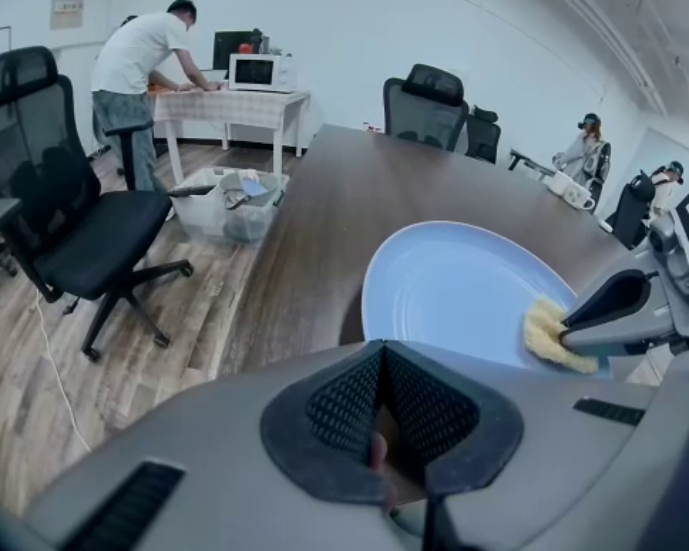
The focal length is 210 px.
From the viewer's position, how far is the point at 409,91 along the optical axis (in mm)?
869

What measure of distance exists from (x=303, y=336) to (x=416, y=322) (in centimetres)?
8.5

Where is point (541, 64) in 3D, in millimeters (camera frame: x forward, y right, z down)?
(1164, 2377, -2557)

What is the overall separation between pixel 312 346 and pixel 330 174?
0.939 feet

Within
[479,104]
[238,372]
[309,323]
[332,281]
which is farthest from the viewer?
[479,104]

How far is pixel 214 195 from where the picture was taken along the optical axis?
1.058 m

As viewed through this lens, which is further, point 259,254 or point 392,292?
point 259,254

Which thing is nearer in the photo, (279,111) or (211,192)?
(211,192)

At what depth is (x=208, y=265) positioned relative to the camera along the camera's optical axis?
1169 mm

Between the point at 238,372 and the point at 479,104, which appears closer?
the point at 238,372

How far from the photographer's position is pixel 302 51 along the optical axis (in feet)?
5.015

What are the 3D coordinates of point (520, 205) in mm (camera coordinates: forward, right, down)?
(406, 434, -161)

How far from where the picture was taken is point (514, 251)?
0.662 ft

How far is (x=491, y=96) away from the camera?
63.61 inches

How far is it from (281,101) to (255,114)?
201mm

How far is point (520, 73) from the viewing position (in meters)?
1.330

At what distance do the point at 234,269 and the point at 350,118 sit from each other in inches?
79.19

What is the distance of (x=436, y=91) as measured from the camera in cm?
83.8

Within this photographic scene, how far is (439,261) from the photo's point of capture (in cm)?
20.1

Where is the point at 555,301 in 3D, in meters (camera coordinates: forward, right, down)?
(0.173, 0.229, 0.039)

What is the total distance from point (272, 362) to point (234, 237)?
1336 millimetres

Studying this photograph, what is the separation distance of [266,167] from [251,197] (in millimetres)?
1249

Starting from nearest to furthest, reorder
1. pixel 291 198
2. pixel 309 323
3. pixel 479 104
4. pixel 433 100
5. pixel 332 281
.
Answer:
pixel 309 323, pixel 332 281, pixel 291 198, pixel 433 100, pixel 479 104
